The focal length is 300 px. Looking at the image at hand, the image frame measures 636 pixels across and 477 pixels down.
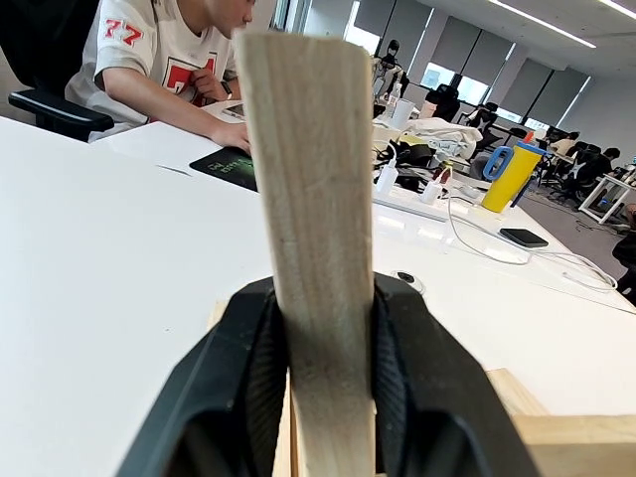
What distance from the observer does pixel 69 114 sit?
76.2 centimetres

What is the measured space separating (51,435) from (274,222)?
236mm

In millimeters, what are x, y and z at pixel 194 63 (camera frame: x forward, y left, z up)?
(968, 418, 635)

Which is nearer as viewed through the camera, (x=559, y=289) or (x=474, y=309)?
(x=474, y=309)

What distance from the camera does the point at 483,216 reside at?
2.956 ft

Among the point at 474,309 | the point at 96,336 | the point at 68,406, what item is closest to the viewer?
the point at 68,406

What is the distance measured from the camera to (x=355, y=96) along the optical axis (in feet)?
0.20

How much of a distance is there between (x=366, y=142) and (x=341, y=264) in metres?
0.03

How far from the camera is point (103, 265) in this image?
315 millimetres

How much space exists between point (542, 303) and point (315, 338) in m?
0.62

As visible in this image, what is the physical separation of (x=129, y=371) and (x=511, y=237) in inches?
33.82

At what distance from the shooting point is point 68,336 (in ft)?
0.80

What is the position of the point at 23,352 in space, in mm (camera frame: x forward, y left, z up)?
(223, 226, -69)

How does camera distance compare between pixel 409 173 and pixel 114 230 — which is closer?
pixel 114 230

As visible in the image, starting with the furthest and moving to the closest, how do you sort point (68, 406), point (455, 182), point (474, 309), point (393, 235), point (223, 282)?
point (455, 182) > point (393, 235) > point (474, 309) > point (223, 282) > point (68, 406)

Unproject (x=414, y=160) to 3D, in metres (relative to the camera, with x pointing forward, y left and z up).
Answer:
(1.141, -0.343, 0.381)

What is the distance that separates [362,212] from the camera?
0.07 meters

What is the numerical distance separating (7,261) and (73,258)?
0.166ft

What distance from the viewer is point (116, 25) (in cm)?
74.6

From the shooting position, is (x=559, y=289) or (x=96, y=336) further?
(x=559, y=289)

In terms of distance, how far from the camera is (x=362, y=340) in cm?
7.5

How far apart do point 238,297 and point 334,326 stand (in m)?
0.03

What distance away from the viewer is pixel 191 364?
0.196 feet
